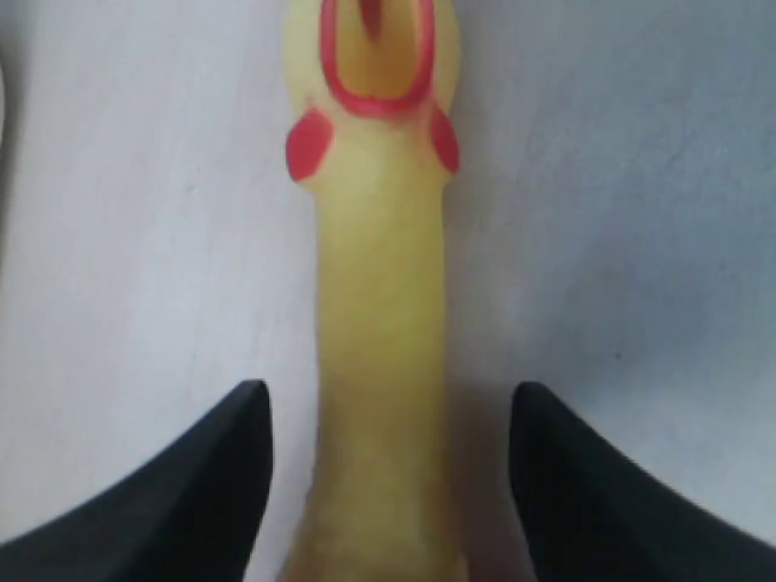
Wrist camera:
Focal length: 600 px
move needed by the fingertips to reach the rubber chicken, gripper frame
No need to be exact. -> Left: 0 cm, then up: 7 cm, then forward: 1 cm.
